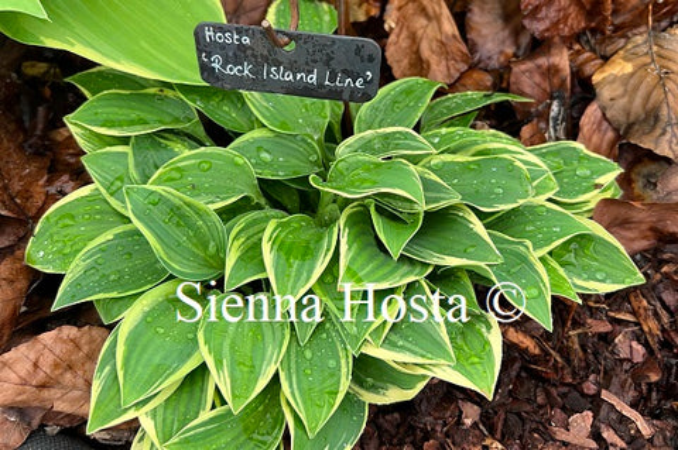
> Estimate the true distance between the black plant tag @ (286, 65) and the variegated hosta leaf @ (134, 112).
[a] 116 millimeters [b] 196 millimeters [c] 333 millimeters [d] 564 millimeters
a
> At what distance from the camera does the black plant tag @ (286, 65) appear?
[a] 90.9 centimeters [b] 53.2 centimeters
b
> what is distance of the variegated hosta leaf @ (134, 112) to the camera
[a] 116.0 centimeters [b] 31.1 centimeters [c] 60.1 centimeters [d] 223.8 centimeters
c
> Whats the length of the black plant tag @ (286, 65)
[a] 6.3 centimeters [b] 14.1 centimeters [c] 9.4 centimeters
c
